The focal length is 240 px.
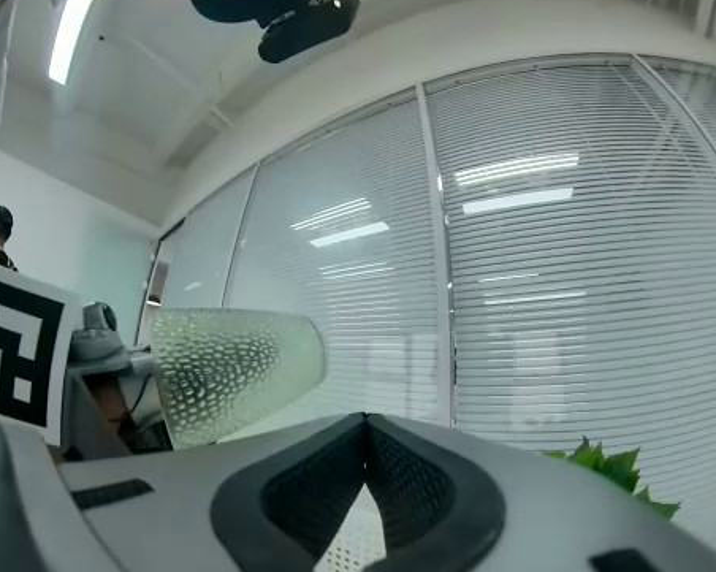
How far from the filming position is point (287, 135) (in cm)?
142.9

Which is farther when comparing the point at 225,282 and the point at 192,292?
the point at 192,292

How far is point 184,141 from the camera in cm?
241.0

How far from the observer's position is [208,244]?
1.505 meters

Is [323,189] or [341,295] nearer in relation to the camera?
[341,295]

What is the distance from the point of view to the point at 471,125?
754 mm

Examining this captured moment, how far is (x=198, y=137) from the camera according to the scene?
2428 millimetres

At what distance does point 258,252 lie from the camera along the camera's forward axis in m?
1.141

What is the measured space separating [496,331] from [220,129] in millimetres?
3172

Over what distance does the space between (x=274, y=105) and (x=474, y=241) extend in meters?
2.158

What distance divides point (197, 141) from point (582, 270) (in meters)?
3.718

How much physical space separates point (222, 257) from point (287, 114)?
3.809 feet

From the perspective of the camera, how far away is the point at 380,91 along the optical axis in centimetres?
109.8

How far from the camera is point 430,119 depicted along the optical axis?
2.805 feet

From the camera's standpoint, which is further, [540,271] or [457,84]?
[457,84]

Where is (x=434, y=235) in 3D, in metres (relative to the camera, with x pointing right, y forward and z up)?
(0.229, 0.692, 0.154)

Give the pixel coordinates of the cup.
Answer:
(232, 358)

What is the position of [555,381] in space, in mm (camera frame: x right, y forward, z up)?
(452, 424, -215)
